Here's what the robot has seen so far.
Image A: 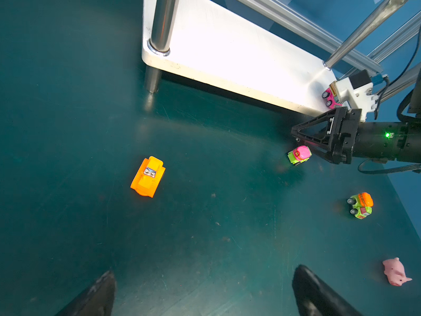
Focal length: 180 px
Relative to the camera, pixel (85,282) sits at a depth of 15.6 centimeters.
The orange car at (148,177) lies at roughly 20.3 centimeters from the camera.
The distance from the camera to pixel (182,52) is 26.4 centimeters.
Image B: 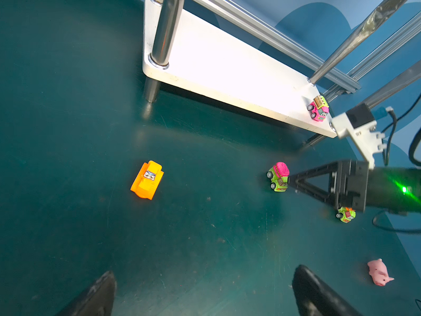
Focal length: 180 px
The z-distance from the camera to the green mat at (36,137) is 19.7 centimeters.
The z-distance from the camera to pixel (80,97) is 24.6 centimeters.
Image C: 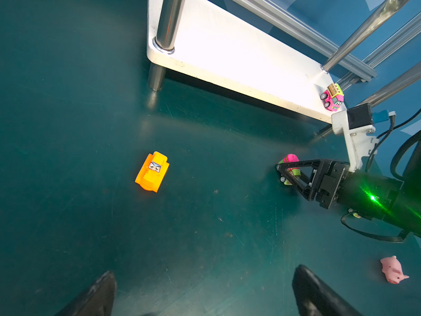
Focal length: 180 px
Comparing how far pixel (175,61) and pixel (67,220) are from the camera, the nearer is pixel (67,220).
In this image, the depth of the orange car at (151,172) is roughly 20.4 centimeters.
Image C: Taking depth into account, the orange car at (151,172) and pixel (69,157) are 9.1 centimeters apart.
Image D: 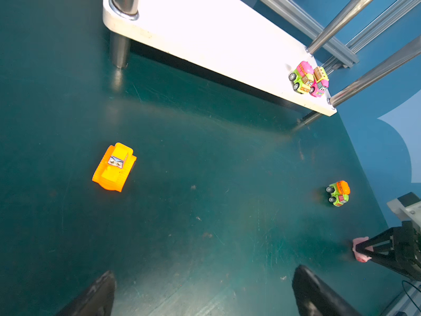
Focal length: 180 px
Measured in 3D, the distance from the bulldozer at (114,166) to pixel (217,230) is 14.5 centimeters.
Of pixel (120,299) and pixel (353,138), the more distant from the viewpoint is pixel (353,138).
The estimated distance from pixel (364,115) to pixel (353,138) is 7.4 centimeters.
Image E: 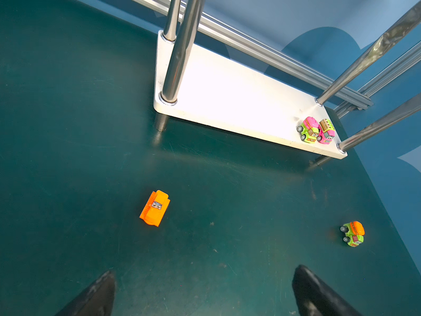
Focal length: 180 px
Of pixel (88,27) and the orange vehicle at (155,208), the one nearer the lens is the orange vehicle at (155,208).
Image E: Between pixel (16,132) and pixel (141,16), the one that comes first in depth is pixel (16,132).
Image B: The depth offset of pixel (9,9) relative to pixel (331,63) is -23.9 centimeters.
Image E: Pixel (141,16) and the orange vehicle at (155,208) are 44.3 centimeters apart.
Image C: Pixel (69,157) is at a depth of 19.2 centimeters.
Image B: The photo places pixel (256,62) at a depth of 42.4 centimeters.
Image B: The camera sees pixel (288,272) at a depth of 28.2 centimeters.
